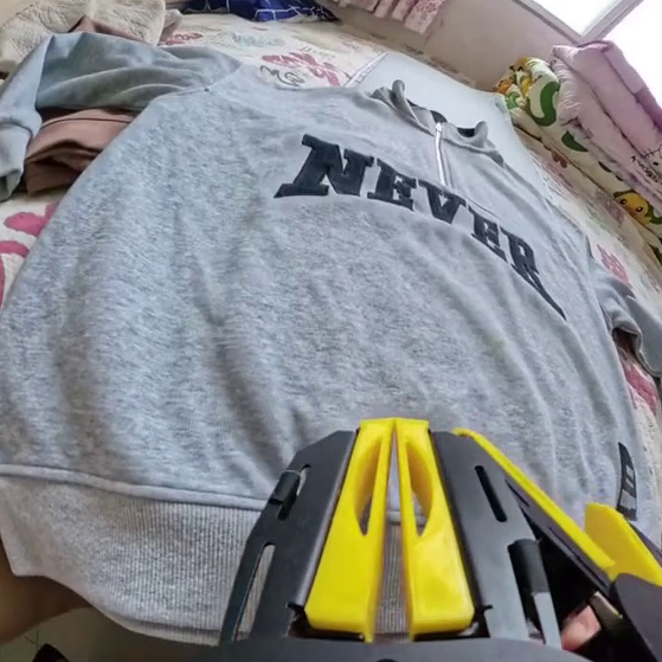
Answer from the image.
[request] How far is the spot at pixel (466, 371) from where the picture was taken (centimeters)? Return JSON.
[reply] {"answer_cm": 29.4}
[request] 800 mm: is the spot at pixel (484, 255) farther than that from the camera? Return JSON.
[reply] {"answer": false}
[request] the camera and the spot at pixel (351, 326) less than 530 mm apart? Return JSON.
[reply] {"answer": true}
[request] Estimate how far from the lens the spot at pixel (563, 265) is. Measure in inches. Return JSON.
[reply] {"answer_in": 19.7}
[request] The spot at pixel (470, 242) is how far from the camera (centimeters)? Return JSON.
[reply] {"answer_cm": 41.0}
